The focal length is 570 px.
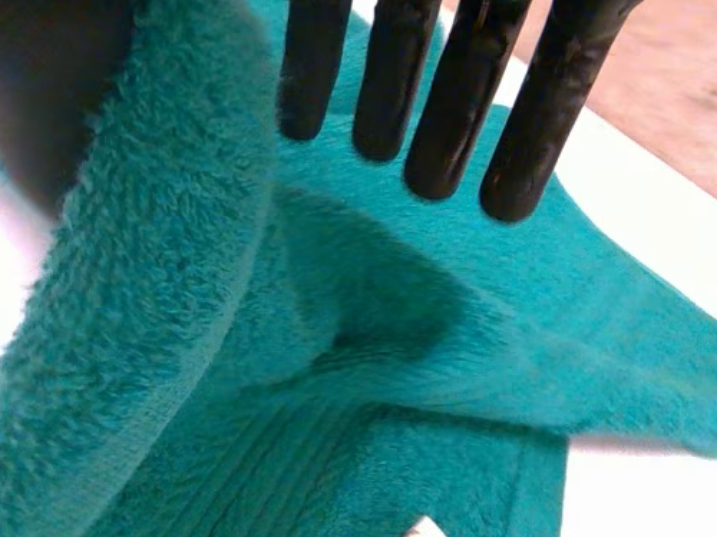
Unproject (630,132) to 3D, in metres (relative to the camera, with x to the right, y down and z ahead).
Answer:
(0.282, -0.142, 0.595)

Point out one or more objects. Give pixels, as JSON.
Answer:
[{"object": "towel", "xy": [298, 367]}]

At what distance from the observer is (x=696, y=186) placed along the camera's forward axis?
1.894 feet

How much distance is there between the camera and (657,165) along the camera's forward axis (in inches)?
22.79

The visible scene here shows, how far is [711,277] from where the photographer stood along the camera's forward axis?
494 mm

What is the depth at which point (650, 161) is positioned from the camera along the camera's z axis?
58.1 cm

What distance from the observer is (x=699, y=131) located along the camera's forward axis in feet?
1.844

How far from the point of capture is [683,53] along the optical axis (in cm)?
54.5

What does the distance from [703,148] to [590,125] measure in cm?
10.7

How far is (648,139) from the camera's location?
58.8 cm

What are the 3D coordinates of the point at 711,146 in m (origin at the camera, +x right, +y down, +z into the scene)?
(0.343, -0.119, 0.561)

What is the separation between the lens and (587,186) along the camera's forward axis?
1.668ft
